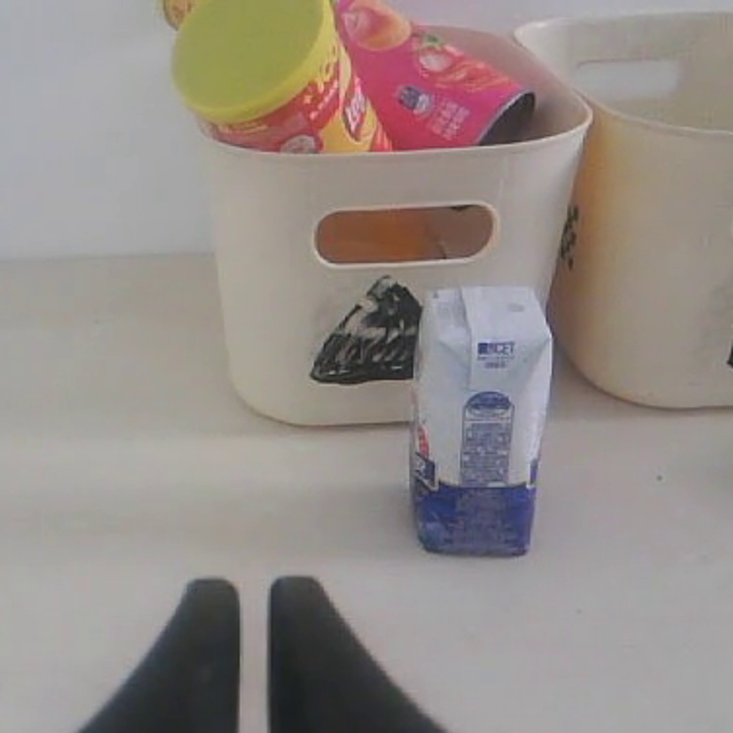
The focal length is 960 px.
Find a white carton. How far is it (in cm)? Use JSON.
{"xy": [484, 342], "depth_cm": 34.6}
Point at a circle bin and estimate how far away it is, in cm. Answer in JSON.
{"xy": [320, 326], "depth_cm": 44.7}
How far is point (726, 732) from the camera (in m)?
0.324
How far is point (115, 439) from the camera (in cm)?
49.0
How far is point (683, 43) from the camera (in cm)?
60.1
